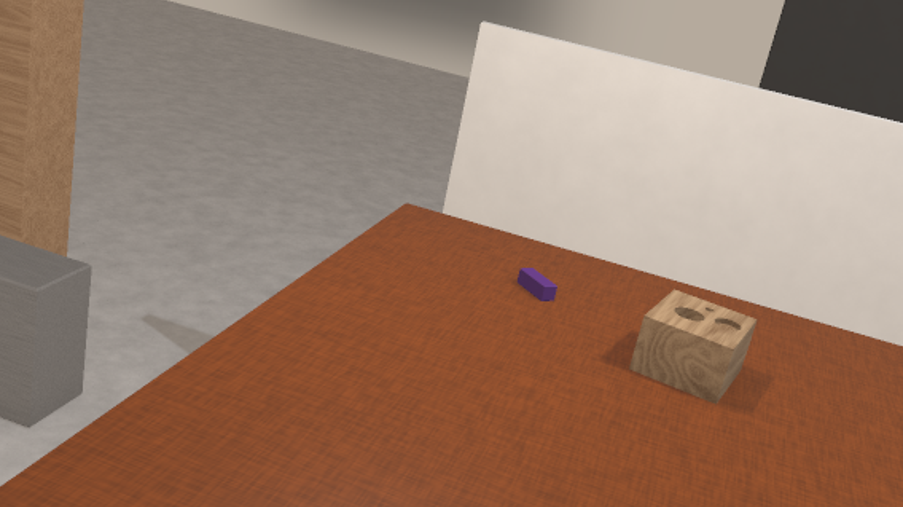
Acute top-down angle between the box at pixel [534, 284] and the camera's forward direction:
34 deg
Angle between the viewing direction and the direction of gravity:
70 deg
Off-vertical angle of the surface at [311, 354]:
90 deg
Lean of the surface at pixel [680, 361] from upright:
0 deg
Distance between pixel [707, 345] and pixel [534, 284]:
23.8 centimeters
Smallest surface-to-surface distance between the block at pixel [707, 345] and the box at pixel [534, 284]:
12.5 centimeters
